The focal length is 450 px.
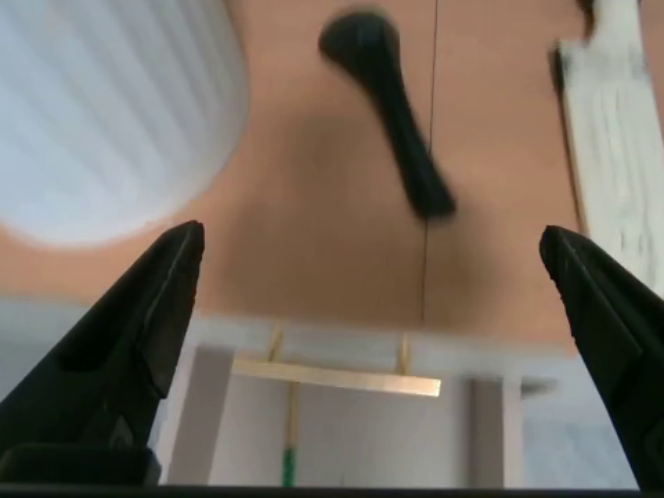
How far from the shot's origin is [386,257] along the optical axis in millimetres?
243

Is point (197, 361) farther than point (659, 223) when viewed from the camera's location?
Yes

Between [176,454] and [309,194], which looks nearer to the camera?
[309,194]

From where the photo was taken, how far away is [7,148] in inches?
6.70

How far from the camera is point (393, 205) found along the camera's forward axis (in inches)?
10.06

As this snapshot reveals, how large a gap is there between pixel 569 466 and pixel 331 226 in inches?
34.29

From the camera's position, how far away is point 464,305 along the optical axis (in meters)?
0.23

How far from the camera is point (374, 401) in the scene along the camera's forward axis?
0.58 metres

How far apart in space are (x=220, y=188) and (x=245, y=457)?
1.410ft

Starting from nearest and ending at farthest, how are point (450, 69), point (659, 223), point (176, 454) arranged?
point (659, 223), point (450, 69), point (176, 454)

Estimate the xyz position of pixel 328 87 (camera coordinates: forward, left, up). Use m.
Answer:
(0.281, 0.002, 0.100)

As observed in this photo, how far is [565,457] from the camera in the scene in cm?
86.1

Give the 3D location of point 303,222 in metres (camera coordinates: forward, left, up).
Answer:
(0.253, 0.016, 0.015)

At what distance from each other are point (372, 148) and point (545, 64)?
5.16 inches

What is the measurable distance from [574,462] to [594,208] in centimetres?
82.6

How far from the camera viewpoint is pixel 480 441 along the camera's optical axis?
0.53 meters

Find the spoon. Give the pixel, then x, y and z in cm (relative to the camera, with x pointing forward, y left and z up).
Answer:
(385, 112), at (26.7, -3.2, 8.1)

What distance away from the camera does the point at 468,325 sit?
229 mm
